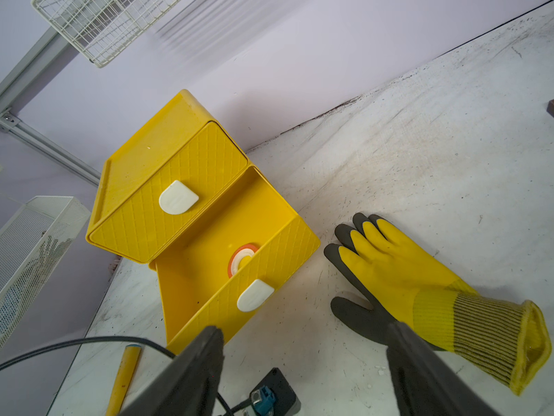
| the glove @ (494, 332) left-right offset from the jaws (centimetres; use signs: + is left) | -15.7 |
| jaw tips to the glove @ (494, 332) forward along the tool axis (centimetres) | 6.6 |
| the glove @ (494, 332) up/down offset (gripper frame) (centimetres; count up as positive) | -8.7 |
